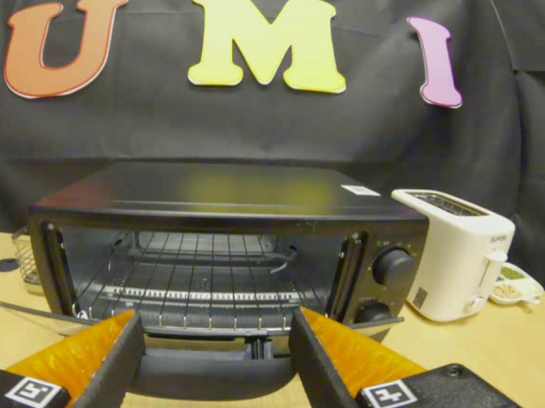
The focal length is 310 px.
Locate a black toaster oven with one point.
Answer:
[224,242]

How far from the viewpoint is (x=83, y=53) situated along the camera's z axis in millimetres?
491

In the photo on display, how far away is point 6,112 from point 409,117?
3.089 ft

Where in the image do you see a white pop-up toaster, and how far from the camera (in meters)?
(459, 251), 0.312 meters

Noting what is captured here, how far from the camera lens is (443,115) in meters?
0.699

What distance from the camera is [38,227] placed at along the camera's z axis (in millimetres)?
183

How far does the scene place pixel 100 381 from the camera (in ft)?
0.242

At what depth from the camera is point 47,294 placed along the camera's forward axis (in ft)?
0.655

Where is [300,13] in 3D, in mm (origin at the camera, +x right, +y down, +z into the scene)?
(87, -510, 590)

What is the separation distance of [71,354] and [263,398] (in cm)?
21.3

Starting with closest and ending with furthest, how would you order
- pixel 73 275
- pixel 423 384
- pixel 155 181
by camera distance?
pixel 423 384 < pixel 73 275 < pixel 155 181

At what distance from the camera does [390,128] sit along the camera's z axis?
66.4cm

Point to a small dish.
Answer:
(515, 290)

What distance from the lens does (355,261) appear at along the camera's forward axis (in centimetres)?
23.3

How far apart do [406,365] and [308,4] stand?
0.796 meters

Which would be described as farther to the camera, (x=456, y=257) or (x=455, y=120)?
(x=455, y=120)

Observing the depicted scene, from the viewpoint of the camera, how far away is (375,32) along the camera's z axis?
0.628 metres

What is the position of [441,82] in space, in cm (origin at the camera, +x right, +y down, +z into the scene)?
(46.3, -36.5, 66.8)

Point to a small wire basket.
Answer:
(24,257)

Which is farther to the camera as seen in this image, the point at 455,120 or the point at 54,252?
the point at 455,120

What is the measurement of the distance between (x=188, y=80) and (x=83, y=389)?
0.614 metres

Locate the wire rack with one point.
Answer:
(200,280)
